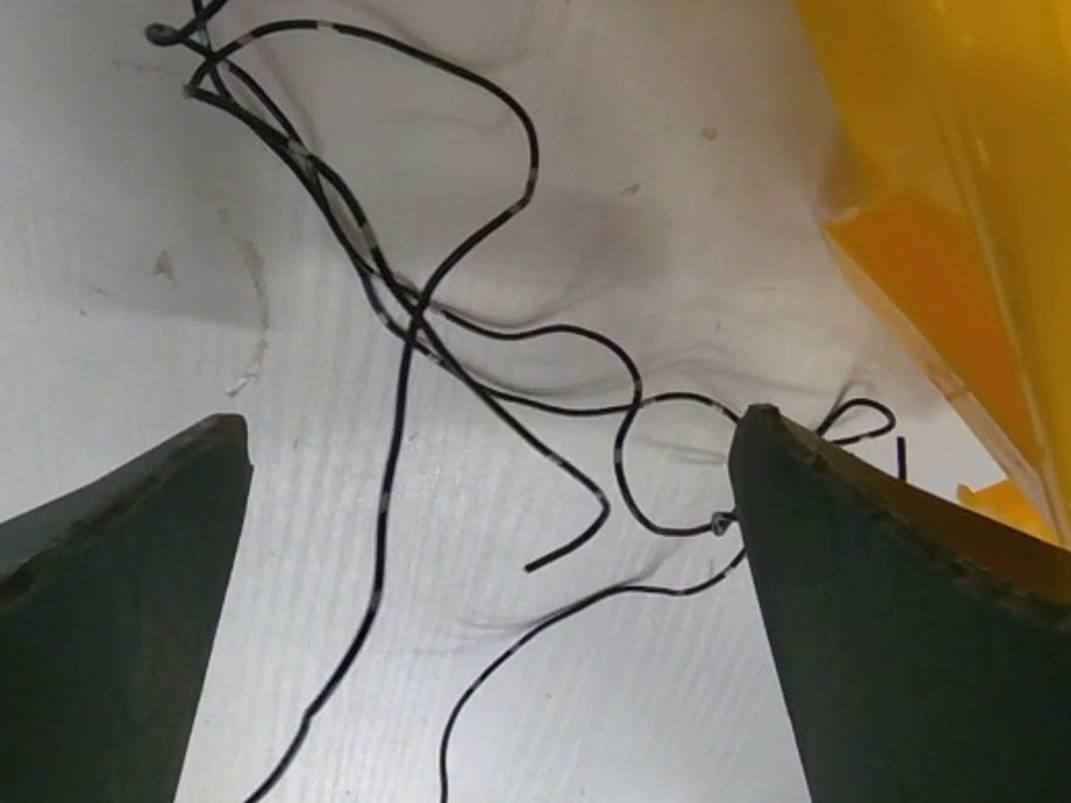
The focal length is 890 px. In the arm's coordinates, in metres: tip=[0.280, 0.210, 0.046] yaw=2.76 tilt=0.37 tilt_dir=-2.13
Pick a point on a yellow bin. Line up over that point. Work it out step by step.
Yellow bin: at (966, 11)
Spot straight below the gripper: (469, 326)
Gap right in the image ≈ 0.037 m
Gap up in the image ≈ 0.075 m
Image right, in the arm's axes = (cos(yaw), sin(yaw)) = (cos(2.76), sin(2.76)) = (-0.928, 0.372)
Image up, in the arm's axes = (-sin(yaw), cos(yaw)) = (-0.372, -0.928)
Move = gap right × image right + gap up × image up = 0.037 × (-0.928, 0.372) + 0.075 × (-0.372, -0.928) = (-0.062, -0.056) m
Target = tip + move = (0.280, 0.210) + (-0.062, -0.056) = (0.218, 0.154) m
Distance to move = √((-0.062)² + (-0.056)²) = 0.084 m
Lined up to begin with (within 0.02 m)? 0.084 ≥ 0.02, so no
